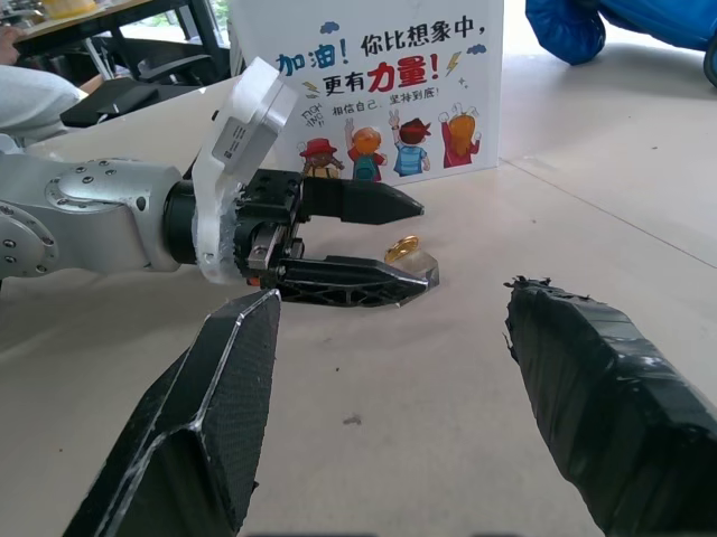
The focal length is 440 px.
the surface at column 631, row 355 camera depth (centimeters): 6.5
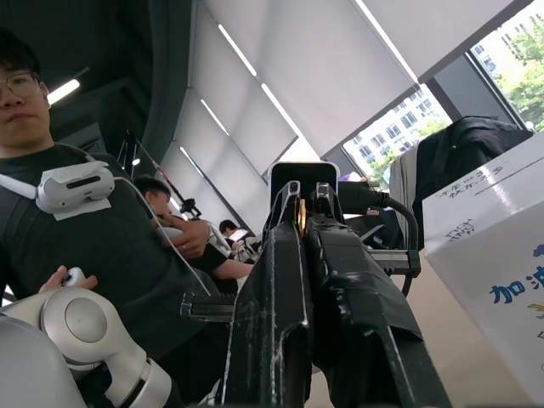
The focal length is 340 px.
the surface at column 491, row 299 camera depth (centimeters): 19.2
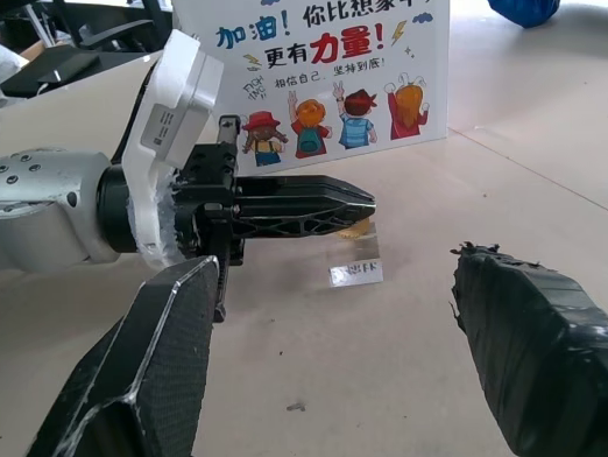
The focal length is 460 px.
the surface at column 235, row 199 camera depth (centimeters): 21.3
